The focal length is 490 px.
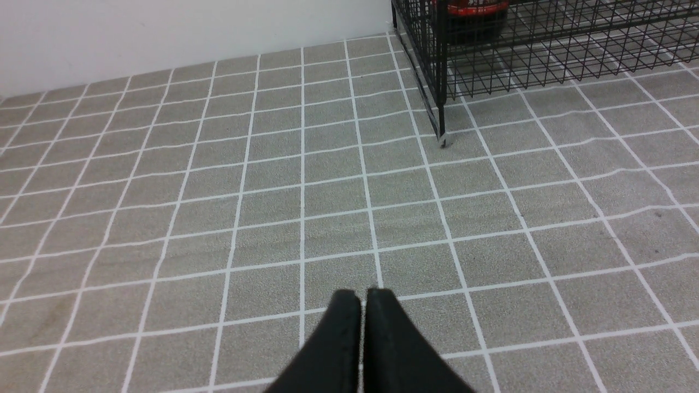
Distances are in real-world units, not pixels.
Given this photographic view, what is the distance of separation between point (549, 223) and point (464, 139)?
0.11 metres

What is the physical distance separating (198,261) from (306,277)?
78 millimetres

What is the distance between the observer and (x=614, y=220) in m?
0.31

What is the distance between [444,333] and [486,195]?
4.57 inches

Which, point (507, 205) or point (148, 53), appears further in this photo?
point (148, 53)

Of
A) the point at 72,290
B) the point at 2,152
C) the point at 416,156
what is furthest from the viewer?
the point at 2,152

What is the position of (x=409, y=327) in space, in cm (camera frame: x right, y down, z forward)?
(1.1, 2.4, 9.5)

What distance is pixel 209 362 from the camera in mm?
272

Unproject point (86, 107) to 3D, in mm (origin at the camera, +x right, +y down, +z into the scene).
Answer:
(-274, -98, 512)

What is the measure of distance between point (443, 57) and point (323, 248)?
0.514 ft

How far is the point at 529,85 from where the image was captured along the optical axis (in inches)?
17.21

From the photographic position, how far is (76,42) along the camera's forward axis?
53.0cm

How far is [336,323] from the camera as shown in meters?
0.10

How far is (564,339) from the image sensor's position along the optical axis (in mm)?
257

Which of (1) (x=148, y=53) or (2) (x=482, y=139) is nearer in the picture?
(2) (x=482, y=139)

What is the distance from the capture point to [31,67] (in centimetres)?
54.2

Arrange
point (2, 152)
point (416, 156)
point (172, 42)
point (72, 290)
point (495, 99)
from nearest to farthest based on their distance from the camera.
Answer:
point (72, 290)
point (416, 156)
point (495, 99)
point (2, 152)
point (172, 42)

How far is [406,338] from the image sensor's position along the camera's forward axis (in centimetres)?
9.0

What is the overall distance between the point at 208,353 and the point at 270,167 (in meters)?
0.17

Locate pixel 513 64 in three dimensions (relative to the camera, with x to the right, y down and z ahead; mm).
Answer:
(154, -132, 469)

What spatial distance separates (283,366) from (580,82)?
13.67 inches

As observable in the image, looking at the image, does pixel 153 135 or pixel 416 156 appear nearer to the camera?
pixel 416 156

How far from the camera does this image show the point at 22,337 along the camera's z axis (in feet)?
0.99
